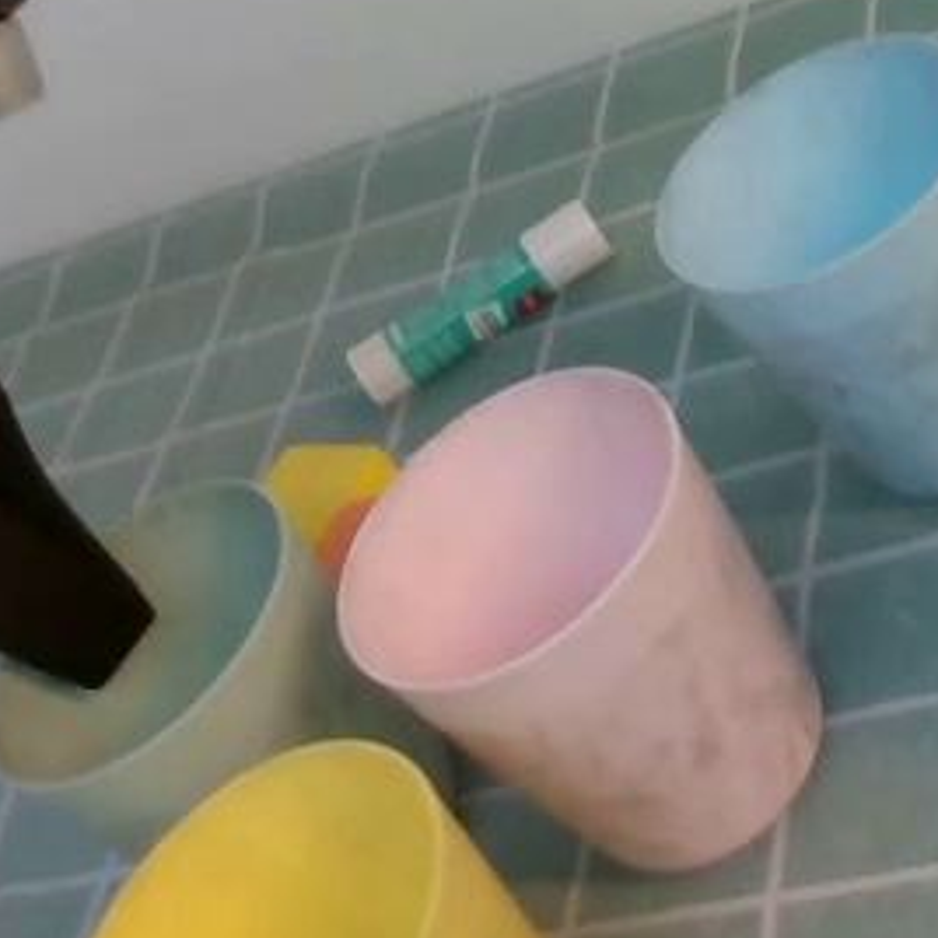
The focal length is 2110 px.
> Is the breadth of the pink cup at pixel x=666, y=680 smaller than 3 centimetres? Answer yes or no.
no
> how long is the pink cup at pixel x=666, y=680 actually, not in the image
~10.7 centimetres
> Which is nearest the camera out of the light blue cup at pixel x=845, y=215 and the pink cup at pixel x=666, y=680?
the pink cup
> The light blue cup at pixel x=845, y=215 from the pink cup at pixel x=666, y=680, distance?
~13.8 centimetres
